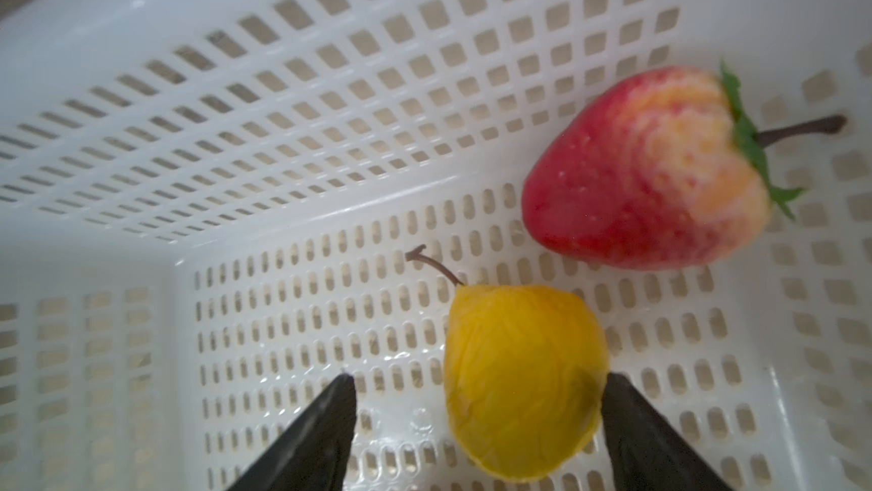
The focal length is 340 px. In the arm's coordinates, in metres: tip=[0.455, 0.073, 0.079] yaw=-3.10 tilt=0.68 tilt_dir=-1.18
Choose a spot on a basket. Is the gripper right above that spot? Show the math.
Basket: pixel (291, 96)
Where the gripper would land: (475, 399)
Error right in the image ≈ -0.054 m
Error up in the image ≈ 0.082 m
Image right, in the arm's axes = (cos(yaw), sin(yaw)) = (cos(-3.10), sin(-3.10)) = (-0.999, -0.042)
Image up, in the arm's axes = (-sin(yaw), cos(yaw)) = (0.042, -0.999)
Move = error right * image right + error up * image up = -0.054 * (-0.999, -0.042) + 0.082 * (0.042, -0.999) = (0.057, -0.080) m
Goal = tip + move = (0.455, 0.073) + (0.057, -0.080) = (0.512, -0.007) m
Distance to move = sqrt(0.057^2 + (-0.080)^2) = 0.098 m
Lined up (within 0.02 m)? 0.098 >= 0.02, so no
